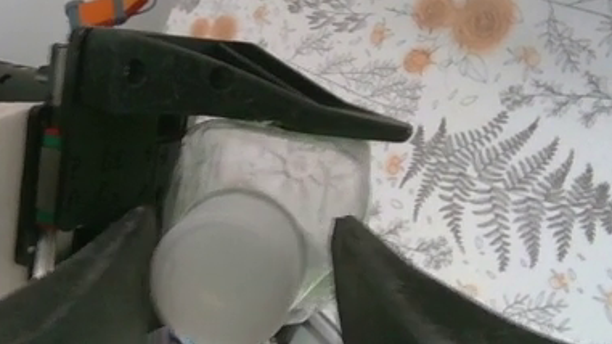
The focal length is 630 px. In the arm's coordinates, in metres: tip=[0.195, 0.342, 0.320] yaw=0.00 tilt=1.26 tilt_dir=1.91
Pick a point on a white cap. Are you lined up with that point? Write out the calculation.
White cap: pixel (224, 272)
Where the gripper would land if lowered vertically: (241, 223)
Gap right in the picture ≈ 0.005 m, ignoring height (the point only appears left of the landing spot because of the viewpoint)
Gap up in the picture ≈ -0.012 m
Picture right, in the arm's axes = (cos(yaw), sin(yaw)) = (cos(0.00), sin(0.00)) = (1.000, 0.000)
Picture up, in the arm's axes = (-sin(yaw), cos(yaw)) = (0.000, 1.000)
Move = gap right * picture right + gap up * picture up = 0.005 * (1.000, 0.000) + (-0.012) * (0.000, 1.000) = (0.005, -0.012) m
New position = tip + move = (0.195, 0.342) + (0.005, -0.012) = (0.200, 0.330) m
Length of the move = sqrt(0.005^2 + (-0.012)^2) = 0.013 m
Lined up (within 0.02 m)? 0.013 < 0.02, so yes
